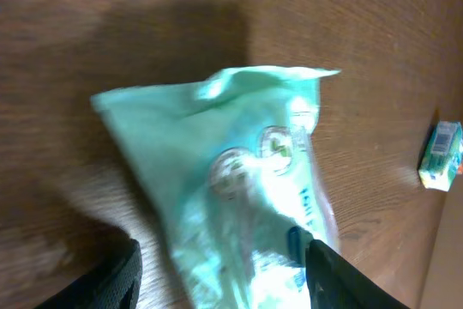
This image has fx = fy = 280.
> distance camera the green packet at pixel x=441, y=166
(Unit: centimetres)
Roughly 33.5 centimetres
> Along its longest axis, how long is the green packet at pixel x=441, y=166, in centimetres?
Roughly 8.8 centimetres
